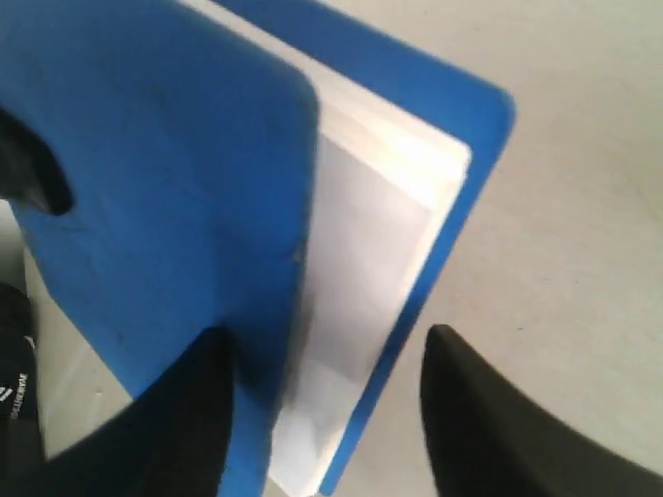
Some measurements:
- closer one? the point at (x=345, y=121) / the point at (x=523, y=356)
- Going with the point at (x=345, y=121).
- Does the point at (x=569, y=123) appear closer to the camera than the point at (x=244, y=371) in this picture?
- no
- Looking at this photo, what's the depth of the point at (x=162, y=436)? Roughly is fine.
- 8 cm.
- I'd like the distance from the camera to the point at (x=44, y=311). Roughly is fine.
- Estimated at 59 cm.
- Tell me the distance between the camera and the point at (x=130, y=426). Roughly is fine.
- Maybe 8 cm.
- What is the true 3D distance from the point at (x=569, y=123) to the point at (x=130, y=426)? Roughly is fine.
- Looks like 20 cm.
